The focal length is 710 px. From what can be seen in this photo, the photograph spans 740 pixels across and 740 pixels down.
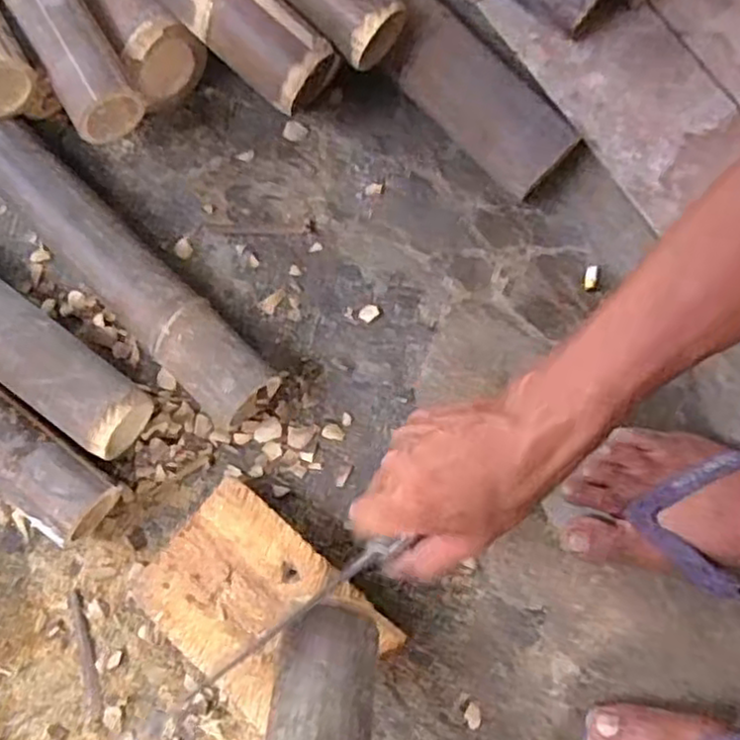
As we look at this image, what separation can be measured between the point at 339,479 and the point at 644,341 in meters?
0.253

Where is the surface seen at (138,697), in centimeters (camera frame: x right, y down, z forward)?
(-16.8, 23.9, 48.6)

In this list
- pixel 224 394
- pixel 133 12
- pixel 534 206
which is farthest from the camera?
pixel 534 206

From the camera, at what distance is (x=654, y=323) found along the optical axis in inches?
15.29

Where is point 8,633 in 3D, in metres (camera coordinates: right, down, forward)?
(-0.269, 0.197, 0.487)

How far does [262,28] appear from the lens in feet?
1.811

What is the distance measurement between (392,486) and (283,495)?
0.537 ft

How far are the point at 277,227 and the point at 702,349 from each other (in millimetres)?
358

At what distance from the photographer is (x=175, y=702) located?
0.487 m

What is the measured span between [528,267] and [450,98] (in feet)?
0.501

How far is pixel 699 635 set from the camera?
0.547 meters

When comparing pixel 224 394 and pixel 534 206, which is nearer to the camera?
pixel 224 394

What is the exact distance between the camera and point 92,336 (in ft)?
1.850

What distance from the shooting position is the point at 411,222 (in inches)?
25.04

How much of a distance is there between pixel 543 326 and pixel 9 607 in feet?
1.570

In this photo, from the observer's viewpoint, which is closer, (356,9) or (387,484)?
(387,484)

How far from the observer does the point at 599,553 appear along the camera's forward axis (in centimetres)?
53.8

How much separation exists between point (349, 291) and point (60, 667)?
374mm

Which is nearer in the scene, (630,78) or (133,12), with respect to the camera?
(133,12)

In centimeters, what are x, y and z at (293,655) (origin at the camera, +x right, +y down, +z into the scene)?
(-4.6, 16.8, 40.7)

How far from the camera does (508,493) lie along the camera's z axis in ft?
1.325

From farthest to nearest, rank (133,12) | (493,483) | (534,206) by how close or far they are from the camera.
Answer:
(534,206) → (133,12) → (493,483)

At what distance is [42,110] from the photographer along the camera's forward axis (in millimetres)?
619
